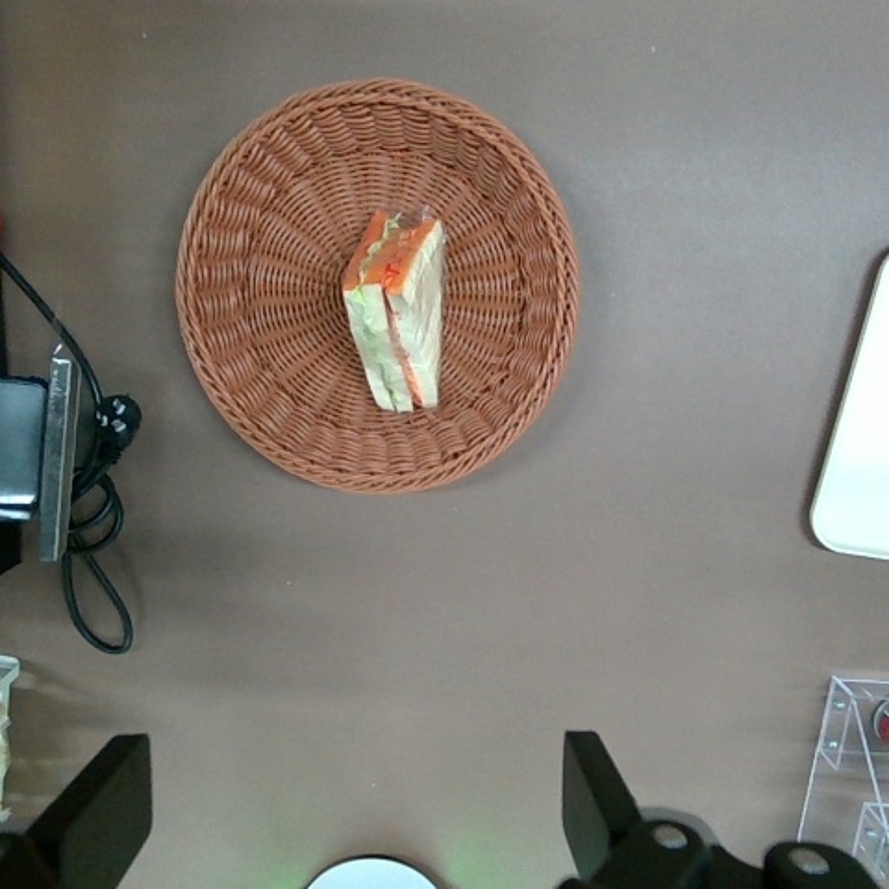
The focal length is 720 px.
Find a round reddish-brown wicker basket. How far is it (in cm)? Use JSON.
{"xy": [271, 223], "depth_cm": 54.8}
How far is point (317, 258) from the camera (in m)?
0.55
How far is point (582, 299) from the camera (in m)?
0.57
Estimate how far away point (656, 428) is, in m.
0.60
